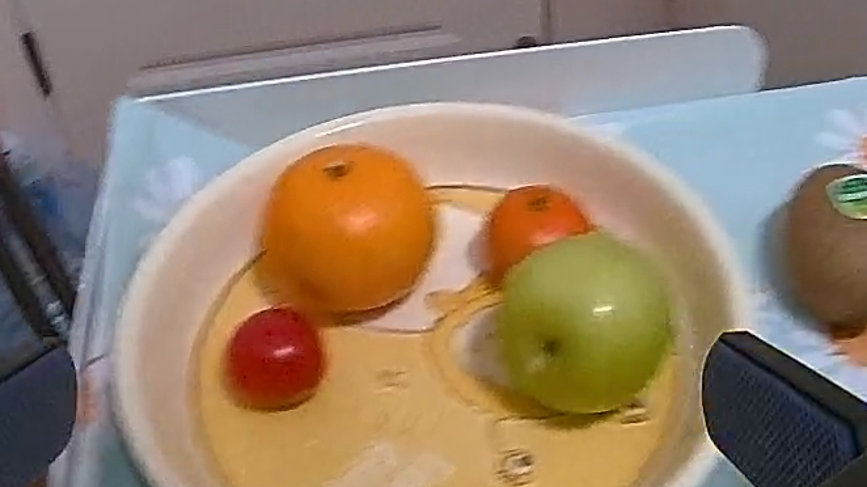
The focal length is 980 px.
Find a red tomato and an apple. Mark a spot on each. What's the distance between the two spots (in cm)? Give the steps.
Red tomato: at (271, 360), depth ≈ 29.6 cm
Apple: at (584, 306), depth ≈ 27.0 cm
Gap across the image ≈ 9.4 cm
Depth gap = 29.6 - 27.0 = 2.6 cm
Straight-line distance = √(gap across the image² + depth gap²) = √(9.4² + 2.6²) = 9.8 cm
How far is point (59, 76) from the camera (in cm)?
141.8
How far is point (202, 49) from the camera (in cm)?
141.6
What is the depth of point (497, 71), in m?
0.395
